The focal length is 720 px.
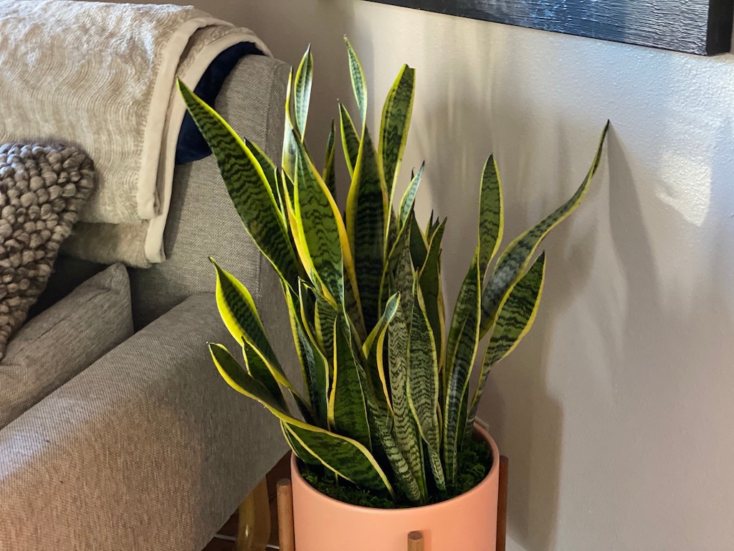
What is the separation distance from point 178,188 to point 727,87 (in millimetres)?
827

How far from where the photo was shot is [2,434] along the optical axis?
838mm

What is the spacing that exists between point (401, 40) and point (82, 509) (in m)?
0.83

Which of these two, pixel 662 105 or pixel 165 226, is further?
pixel 165 226

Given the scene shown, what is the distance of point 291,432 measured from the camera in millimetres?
892

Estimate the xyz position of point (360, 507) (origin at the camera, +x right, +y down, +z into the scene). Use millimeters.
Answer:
(-7, 271, 845)

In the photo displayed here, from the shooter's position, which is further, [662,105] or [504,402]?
[504,402]

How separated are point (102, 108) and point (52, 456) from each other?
0.55 meters

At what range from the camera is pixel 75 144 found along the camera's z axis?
113 centimetres

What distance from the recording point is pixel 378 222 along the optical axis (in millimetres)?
891

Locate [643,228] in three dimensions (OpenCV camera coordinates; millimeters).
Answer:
(310, -53, 810)

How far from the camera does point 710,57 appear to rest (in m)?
0.69

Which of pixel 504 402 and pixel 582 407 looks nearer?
pixel 582 407

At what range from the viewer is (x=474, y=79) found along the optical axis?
1021 mm

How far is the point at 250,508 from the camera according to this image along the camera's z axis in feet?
4.56

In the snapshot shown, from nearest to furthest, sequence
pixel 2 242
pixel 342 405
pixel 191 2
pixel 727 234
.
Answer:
pixel 727 234 < pixel 342 405 < pixel 2 242 < pixel 191 2

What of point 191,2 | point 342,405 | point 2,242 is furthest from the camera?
point 191,2

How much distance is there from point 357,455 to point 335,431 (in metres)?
0.05

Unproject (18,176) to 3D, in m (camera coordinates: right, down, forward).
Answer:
(-0.51, -0.14, 1.06)

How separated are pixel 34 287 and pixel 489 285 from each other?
66 cm

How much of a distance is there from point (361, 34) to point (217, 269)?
694 millimetres

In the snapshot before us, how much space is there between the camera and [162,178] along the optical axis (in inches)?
44.9

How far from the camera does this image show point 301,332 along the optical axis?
90cm
